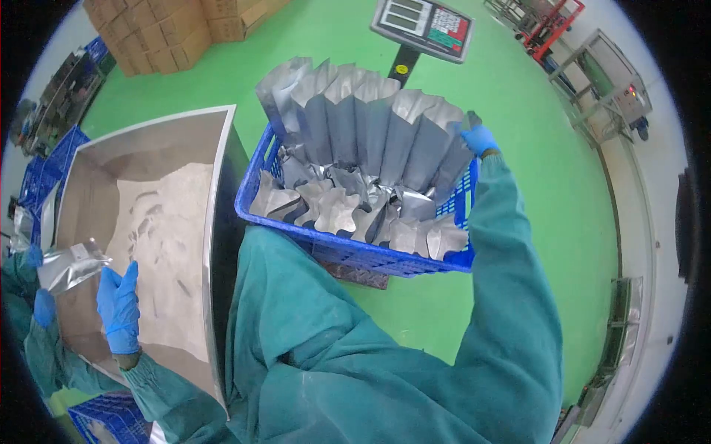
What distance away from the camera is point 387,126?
49.4 centimetres

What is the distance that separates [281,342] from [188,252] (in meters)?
0.643

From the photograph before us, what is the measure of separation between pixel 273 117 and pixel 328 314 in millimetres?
446

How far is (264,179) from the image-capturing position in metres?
0.548

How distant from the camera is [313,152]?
1.915 ft

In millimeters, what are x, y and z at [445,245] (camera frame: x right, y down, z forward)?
(335, 63, 724)

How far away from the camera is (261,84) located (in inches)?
16.16

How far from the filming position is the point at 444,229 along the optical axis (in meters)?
0.723

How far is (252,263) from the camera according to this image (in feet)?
1.365

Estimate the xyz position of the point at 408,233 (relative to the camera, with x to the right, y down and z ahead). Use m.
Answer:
(0.194, 0.021, 0.695)

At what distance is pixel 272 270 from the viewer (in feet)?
1.345

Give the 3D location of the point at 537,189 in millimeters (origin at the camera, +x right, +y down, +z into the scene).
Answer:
(1346, -265, 1173)

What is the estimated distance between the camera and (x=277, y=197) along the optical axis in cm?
66.8

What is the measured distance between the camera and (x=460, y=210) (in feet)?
2.092
